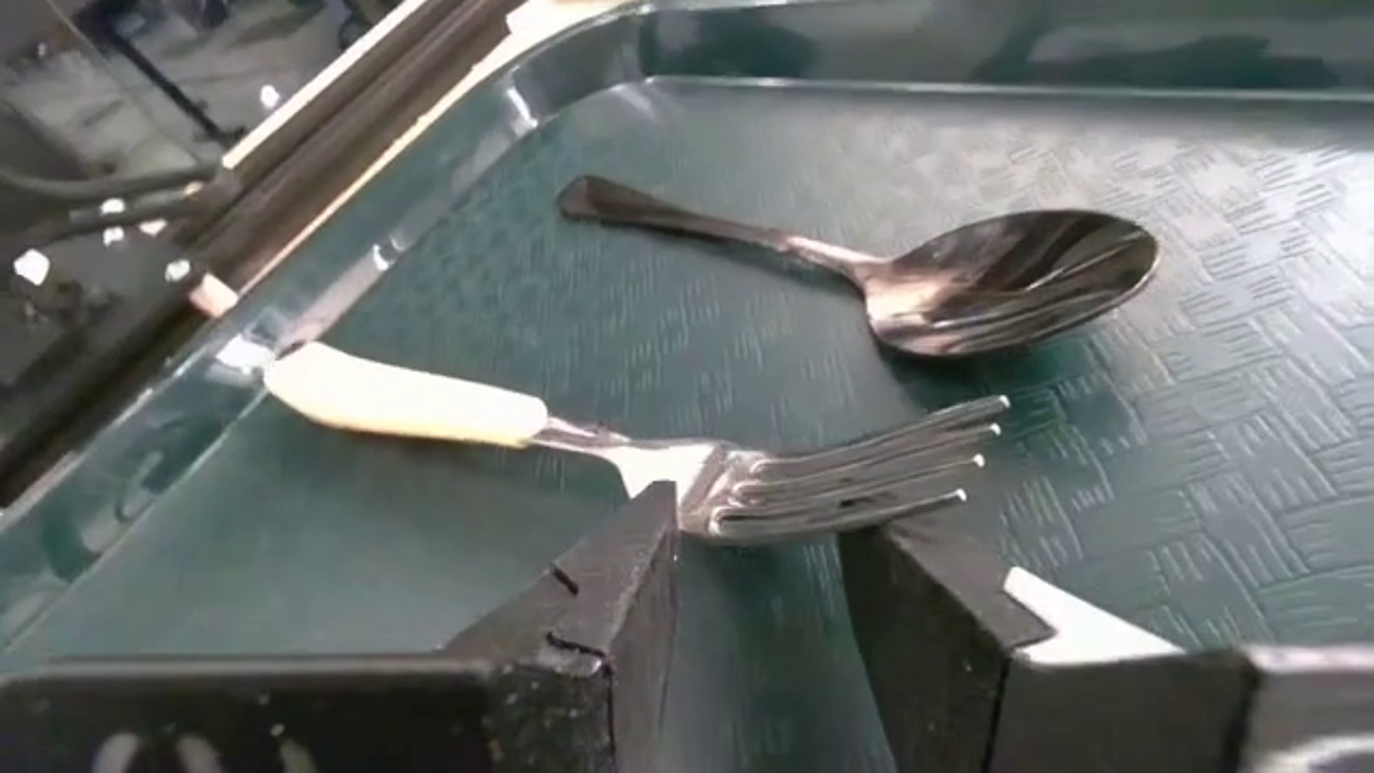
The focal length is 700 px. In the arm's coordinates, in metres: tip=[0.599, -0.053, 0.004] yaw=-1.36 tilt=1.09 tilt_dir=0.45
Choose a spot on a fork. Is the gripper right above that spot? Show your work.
Fork: at (756, 494)
Spot straight below the gripper: (772, 517)
Error right in the picture ≈ -0.004 m
Error up in the picture ≈ 0.006 m
Picture right, in the arm's axes = (cos(yaw), sin(yaw)) = (cos(-1.36), sin(-1.36)) = (0.209, -0.978)
Picture up, in the arm's axes = (-sin(yaw), cos(yaw)) = (0.978, 0.209)
Move = error right · picture right + error up · picture up = -0.004 · (0.209, -0.978) + 0.006 · (0.978, 0.209) = (0.005, 0.005) m
Target = tip + move = (0.599, -0.053) + (0.005, 0.005) = (0.604, -0.048) m
Distance to move = √(0.005² + 0.005²) = 0.007 m
Lined up (within 0.02 m)? 0.007 < 0.02, so yes
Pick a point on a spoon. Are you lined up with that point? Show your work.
Spoon: at (1027, 271)
Spot straight below the gripper: (772, 517)
Error right in the picture ≈ 0.049 m
Error up in the picture ≈ 0.043 m
Picture right, in the arm's axes = (cos(yaw), sin(yaw)) = (cos(-1.36), sin(-1.36)) = (0.209, -0.978)
Picture up, in the arm's axes = (-sin(yaw), cos(yaw)) = (0.978, 0.209)
Move = error right · picture right + error up · picture up = 0.049 · (0.209, -0.978) + 0.043 · (0.978, 0.209) = (0.052, -0.039) m
Target = tip + move = (0.599, -0.053) + (0.052, -0.039) = (0.651, -0.092) m
Distance to move = √(0.052² + (-0.039)²) = 0.065 m
Lined up (within 0.02 m)? 0.065 ≥ 0.02, so no
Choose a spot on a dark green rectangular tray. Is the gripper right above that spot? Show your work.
Dark green rectangular tray: at (851, 121)
Spot straight below the gripper: (772, 517)
Error right in the picture ≈ 0.025 m
Error up in the picture ≈ 0.121 m
Picture right, in the arm's axes = (cos(yaw), sin(yaw)) = (cos(-1.36), sin(-1.36)) = (0.209, -0.978)
Picture up, in the arm's axes = (-sin(yaw), cos(yaw)) = (0.978, 0.209)
Move = error right · picture right + error up · picture up = 0.025 · (0.209, -0.978) + 0.121 · (0.978, 0.209) = (0.124, 0.001) m
Target = tip + move = (0.599, -0.053) + (0.124, 0.001) = (0.723, -0.052) m
Distance to move = √(0.124² + 0.001²) = 0.124 m
Lined up (within 0.02 m)? 0.124 ≥ 0.02, so no
